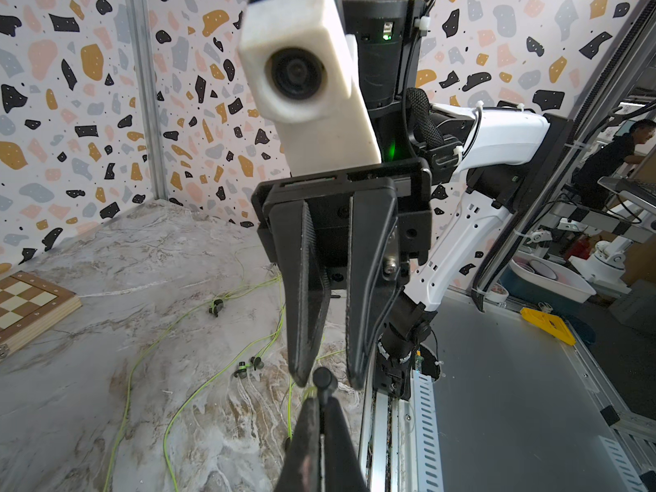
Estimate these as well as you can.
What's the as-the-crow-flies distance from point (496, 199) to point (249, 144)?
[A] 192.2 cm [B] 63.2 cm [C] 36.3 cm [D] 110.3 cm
[B] 63.2 cm
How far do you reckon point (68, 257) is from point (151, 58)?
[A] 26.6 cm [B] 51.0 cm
[B] 51.0 cm
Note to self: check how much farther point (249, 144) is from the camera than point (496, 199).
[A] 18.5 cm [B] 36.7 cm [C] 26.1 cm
[B] 36.7 cm
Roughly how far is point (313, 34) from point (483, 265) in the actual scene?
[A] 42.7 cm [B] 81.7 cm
[B] 81.7 cm
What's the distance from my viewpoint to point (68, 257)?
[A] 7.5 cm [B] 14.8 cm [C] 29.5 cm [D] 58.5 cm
[D] 58.5 cm
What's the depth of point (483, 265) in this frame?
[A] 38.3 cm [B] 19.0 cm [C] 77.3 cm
[C] 77.3 cm
